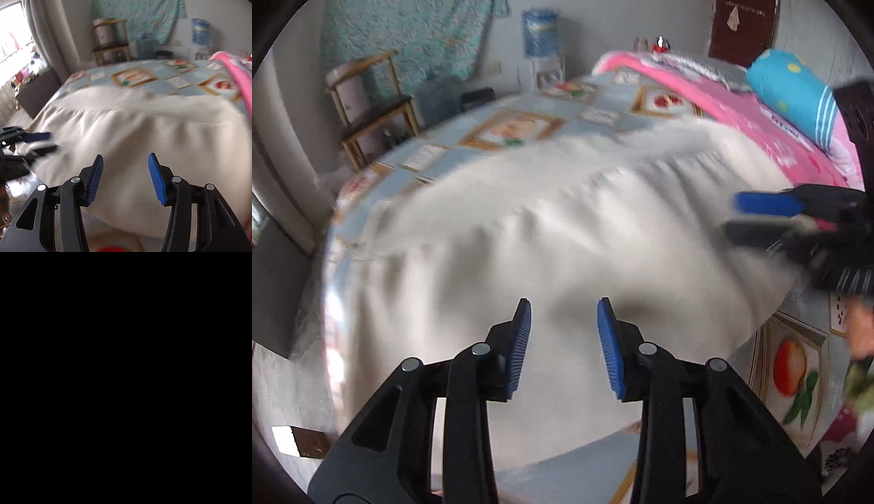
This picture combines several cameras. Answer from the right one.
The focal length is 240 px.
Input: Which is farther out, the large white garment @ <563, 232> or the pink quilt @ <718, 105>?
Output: the pink quilt
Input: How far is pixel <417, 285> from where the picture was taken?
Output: 0.142 metres
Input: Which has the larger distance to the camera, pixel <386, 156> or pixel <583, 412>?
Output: pixel <386, 156>
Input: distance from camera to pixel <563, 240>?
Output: 0.165 metres
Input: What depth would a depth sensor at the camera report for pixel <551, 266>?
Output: 0.158 metres
